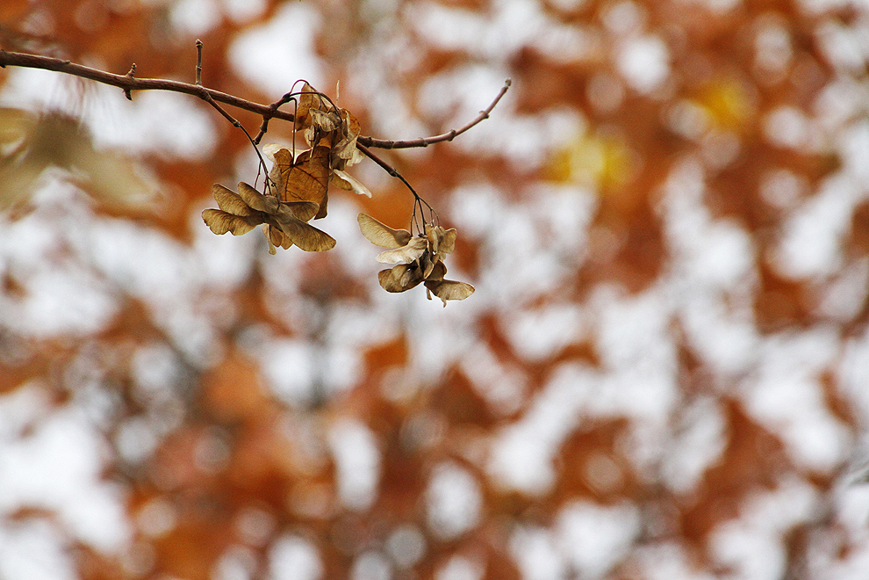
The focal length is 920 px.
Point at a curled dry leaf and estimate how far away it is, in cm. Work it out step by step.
Pixel: (303, 177)
Edge pixels: (279, 149), (326, 211)
Span in pixels = sqrt((326 - 279)^2 + (211 - 149)^2) = 78 px
True span ≈ 3.4 cm
Distance from the camera = focal length * true span / span in pixels = 920 * 3.4 / 78 = 40.1 cm
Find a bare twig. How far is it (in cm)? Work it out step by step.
Pixel: (435, 138)
Edge pixels: (367, 154), (509, 87)
Span in pixels = sqrt((509 - 367)^2 + (154 - 87)^2) = 157 px
True span ≈ 6.6 cm
Distance from the camera = focal length * true span / span in pixels = 920 * 6.6 / 157 = 38.7 cm
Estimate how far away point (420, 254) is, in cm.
40.7
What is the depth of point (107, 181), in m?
0.499
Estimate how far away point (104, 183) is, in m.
0.499
